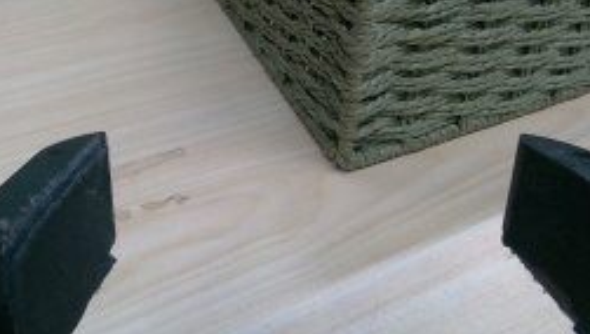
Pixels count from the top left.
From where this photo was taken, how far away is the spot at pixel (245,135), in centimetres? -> about 24.1 centimetres
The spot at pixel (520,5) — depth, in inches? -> about 8.1 inches
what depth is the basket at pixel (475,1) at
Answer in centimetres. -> about 19.3 centimetres
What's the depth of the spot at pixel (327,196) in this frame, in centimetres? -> about 21.7 centimetres
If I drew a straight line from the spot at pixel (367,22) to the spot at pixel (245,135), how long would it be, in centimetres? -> about 8.8 centimetres
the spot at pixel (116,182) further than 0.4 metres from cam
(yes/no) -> no
